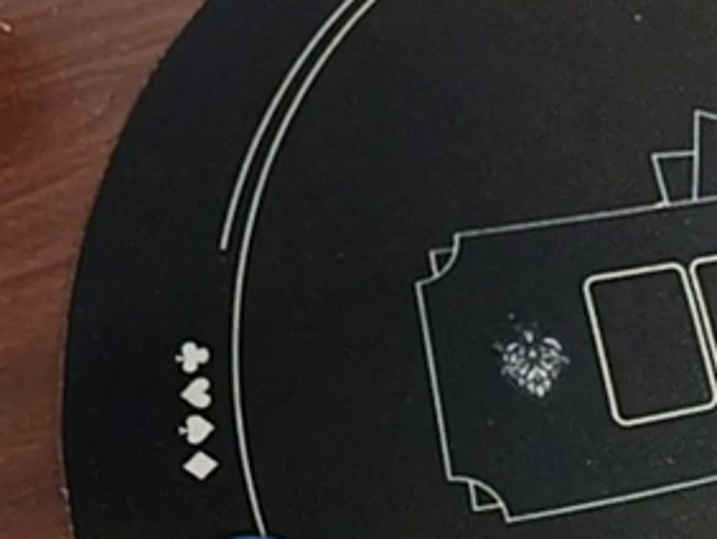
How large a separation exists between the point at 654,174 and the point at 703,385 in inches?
2.76

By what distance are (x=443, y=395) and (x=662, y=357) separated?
6.6 cm

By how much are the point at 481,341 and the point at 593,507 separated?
57 mm

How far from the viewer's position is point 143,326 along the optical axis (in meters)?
0.25

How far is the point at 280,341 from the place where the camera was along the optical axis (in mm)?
247

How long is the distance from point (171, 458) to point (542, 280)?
0.12m

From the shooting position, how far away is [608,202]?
262 mm

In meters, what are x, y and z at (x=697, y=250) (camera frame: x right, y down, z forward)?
(0.107, -0.005, 0.255)

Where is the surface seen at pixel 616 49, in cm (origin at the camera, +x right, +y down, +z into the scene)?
(9.2, -7.6, 28.5)

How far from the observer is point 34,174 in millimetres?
273

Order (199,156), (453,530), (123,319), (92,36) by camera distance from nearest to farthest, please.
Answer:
(453,530) < (123,319) < (199,156) < (92,36)

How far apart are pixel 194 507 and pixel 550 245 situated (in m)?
0.13

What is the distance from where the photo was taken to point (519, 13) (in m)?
0.29

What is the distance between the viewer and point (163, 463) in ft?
0.77

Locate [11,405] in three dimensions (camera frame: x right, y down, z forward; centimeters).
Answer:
(-10.4, 4.2, 24.2)

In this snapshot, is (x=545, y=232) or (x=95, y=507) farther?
(x=545, y=232)

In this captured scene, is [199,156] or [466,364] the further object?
[199,156]

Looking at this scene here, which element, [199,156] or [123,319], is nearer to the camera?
[123,319]

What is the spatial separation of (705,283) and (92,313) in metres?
0.19

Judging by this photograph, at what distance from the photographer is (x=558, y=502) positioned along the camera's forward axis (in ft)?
0.74

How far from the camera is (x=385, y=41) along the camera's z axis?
0.29 m

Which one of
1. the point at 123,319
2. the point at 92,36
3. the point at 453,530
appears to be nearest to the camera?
the point at 453,530

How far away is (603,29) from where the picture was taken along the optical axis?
0.947 ft
